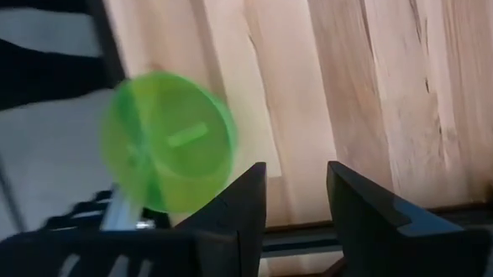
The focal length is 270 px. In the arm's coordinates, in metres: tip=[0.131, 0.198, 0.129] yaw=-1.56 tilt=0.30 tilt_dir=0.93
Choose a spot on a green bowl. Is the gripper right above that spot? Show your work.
Green bowl: at (168, 143)
Where the gripper would land: (323, 119)
Gap right in the picture: about -0.152 m
Gap up in the picture: about -0.028 m
Picture right, in the arm's axes = (cos(yaw), sin(yaw)) = (cos(-1.56), sin(-1.56)) = (0.011, -1.000)
Picture up, in the arm's axes = (-sin(yaw), cos(yaw)) = (1.000, 0.011)
Move = gap right * picture right + gap up * picture up = -0.152 * (0.011, -1.000) + (-0.028) * (1.000, 0.011) = (-0.030, 0.152) m
Target = tip + move = (0.131, 0.198) + (-0.030, 0.152) = (0.101, 0.350) m
Distance to move = sqrt((-0.030)^2 + 0.152^2) = 0.155 m
Lined up (within 0.02 m)? 0.155 >= 0.02, so no
